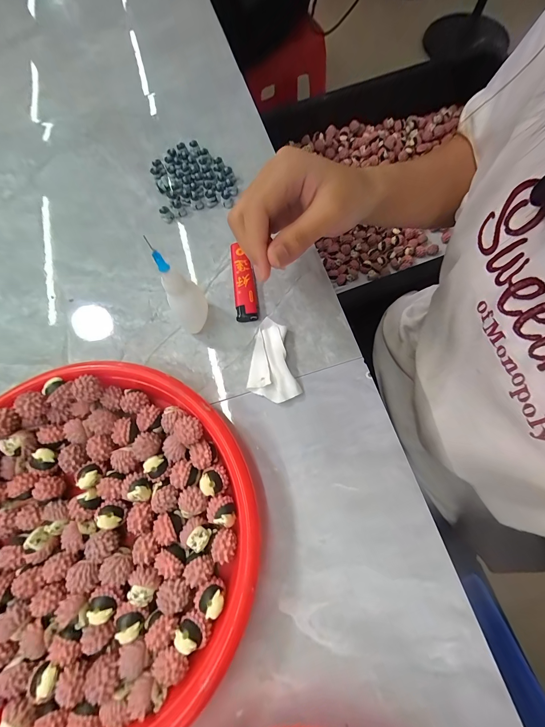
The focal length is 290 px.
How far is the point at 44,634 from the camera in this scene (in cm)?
17.8

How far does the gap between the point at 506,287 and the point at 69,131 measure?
464 mm

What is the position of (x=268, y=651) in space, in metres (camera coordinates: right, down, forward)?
(-0.002, 0.185, 0.184)

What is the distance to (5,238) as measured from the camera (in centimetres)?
29.1

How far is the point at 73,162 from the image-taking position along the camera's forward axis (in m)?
0.321

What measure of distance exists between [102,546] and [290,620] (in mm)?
133

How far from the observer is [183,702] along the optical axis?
15.9 centimetres

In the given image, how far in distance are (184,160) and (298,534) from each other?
1.208ft

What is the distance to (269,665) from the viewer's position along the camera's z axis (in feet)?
0.597

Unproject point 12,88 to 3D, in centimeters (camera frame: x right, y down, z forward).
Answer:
(-33.1, -35.1, 36.5)

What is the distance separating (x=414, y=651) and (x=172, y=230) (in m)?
0.381

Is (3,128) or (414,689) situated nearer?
(414,689)

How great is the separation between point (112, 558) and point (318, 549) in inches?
5.43

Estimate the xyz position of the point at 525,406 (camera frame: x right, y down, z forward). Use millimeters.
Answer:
(171, 29, 194)

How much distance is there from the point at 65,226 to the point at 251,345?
23.9 cm

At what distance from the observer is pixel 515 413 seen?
0.202m

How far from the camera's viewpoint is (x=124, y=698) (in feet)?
0.547

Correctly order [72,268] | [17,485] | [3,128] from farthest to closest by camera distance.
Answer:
[3,128]
[72,268]
[17,485]

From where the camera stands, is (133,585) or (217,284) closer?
(133,585)

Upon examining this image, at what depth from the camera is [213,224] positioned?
0.936ft

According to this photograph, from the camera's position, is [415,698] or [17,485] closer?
[415,698]

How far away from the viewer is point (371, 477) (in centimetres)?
21.2

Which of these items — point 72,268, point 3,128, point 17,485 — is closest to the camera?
point 17,485
